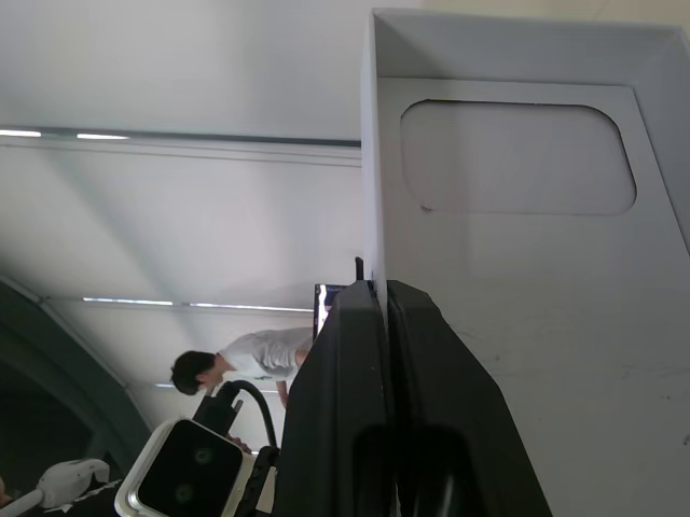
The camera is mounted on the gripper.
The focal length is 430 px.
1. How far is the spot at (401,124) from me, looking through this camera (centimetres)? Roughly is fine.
14cm
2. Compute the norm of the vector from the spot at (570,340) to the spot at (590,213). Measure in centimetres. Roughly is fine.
4cm
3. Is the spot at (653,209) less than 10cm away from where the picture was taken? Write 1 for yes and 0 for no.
0
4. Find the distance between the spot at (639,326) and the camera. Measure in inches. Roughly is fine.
5in
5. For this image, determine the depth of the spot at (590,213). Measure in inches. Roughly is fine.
5in
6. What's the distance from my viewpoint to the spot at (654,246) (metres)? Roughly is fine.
0.13m
